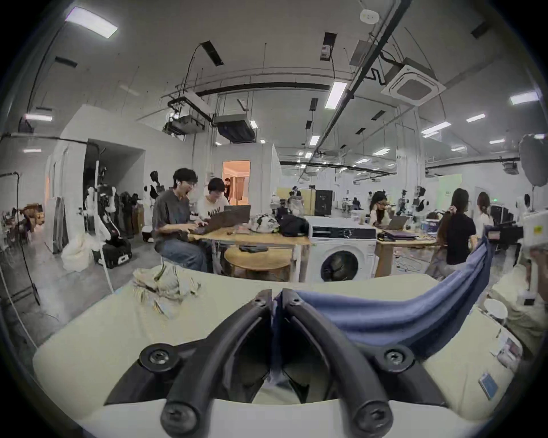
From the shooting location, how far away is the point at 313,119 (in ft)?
23.246

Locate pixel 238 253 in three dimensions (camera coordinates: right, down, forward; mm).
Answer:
(-398, 373, 1756)

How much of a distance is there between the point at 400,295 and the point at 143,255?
3.484 meters

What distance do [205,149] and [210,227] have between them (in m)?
5.234

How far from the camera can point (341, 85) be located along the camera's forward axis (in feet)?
7.647

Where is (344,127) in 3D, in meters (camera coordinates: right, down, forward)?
(3.766, -4.969, 7.330)

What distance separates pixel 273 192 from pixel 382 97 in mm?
6009

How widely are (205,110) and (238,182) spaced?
310.5cm

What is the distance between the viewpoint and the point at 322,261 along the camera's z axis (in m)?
1.261

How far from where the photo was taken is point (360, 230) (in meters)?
1.197

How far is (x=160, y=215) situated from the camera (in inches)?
48.73

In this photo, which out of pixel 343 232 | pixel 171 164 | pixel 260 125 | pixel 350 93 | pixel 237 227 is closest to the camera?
pixel 343 232

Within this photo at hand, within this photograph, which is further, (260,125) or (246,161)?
(260,125)

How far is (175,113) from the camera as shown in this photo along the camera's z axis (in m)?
3.727

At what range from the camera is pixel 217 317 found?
0.556 metres

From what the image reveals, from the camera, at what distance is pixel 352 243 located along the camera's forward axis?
120.4 centimetres

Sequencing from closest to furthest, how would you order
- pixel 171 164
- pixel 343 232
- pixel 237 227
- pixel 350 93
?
1. pixel 343 232
2. pixel 237 227
3. pixel 350 93
4. pixel 171 164

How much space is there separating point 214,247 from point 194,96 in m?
3.564

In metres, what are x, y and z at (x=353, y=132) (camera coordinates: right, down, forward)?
(4.338, -4.766, 7.425)

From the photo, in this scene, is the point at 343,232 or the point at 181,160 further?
the point at 181,160

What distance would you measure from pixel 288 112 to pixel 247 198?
4564mm

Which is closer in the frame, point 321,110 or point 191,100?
point 191,100

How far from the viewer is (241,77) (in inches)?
153.13
